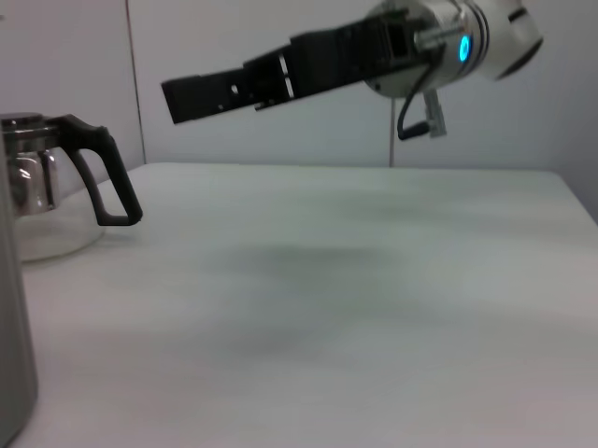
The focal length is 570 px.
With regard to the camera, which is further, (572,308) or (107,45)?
(107,45)

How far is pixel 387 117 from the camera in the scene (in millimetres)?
807

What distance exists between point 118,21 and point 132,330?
23.35 inches

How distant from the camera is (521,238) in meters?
0.517

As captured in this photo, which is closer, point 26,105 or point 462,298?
point 462,298

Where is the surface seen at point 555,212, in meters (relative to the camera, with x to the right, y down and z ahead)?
(0.269, -0.016, 0.587)

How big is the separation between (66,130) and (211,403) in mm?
296

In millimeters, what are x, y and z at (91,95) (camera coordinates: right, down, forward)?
(-266, -175, 758)

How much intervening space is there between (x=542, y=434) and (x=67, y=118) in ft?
1.385

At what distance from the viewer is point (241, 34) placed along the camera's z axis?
81.4cm

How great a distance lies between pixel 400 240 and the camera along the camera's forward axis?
52.1 centimetres

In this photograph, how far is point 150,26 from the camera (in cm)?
83.6

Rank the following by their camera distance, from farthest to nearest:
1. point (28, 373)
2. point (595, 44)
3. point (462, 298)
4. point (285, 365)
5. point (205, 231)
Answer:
point (595, 44), point (205, 231), point (462, 298), point (285, 365), point (28, 373)

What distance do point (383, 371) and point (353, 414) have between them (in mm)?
43

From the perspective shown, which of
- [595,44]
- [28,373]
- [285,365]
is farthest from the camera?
[595,44]

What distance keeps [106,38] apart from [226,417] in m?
0.659

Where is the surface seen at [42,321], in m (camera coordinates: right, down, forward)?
(-0.171, 0.064, 0.391)

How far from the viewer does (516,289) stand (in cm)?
41.4

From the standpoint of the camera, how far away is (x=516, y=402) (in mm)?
290

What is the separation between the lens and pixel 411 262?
468 millimetres

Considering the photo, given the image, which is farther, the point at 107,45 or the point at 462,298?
the point at 107,45

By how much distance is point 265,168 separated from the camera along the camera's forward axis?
2.708ft

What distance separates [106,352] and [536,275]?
1.031 feet
